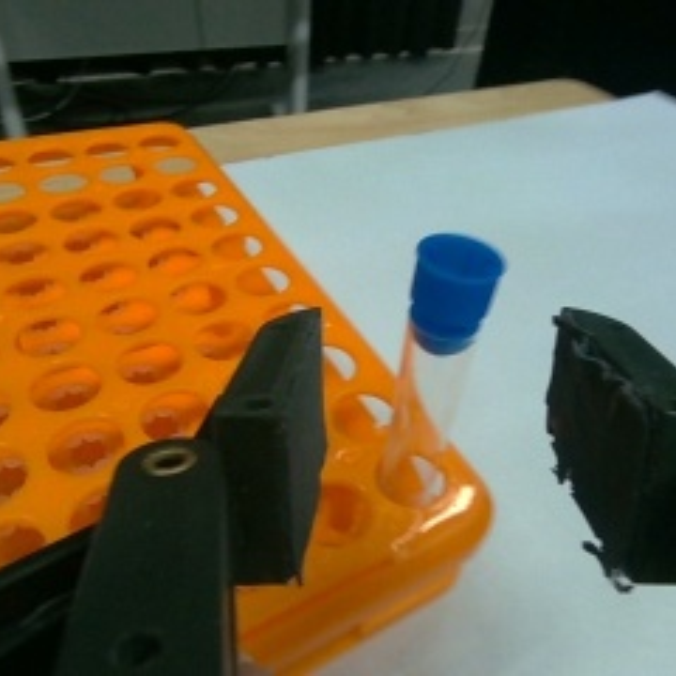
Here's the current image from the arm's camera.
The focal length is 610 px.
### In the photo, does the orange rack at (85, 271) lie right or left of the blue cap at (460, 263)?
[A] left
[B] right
[A]

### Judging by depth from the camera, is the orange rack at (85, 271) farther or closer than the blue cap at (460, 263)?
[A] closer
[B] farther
[B]

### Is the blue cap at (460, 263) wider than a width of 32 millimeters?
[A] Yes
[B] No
[B]

